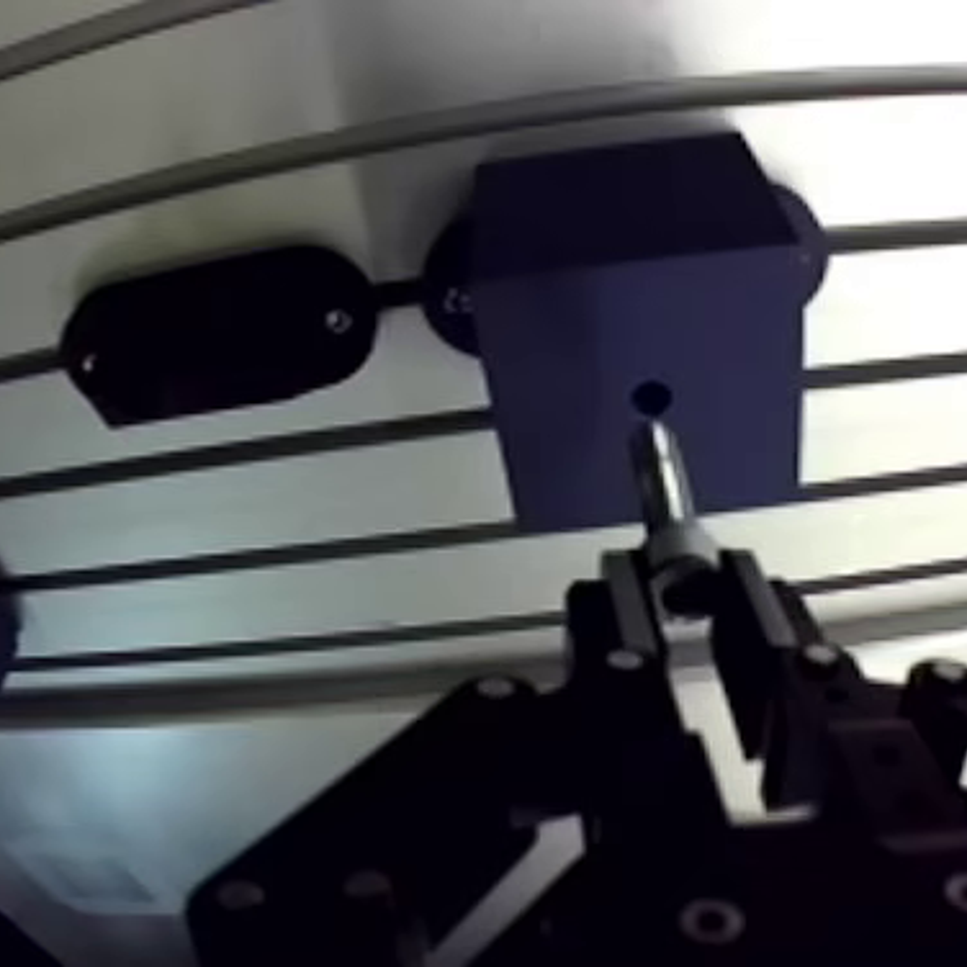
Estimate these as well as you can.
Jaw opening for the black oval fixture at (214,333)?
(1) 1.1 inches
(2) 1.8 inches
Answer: (2) 1.8 inches
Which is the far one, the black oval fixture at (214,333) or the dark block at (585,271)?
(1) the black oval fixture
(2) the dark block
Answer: (1) the black oval fixture
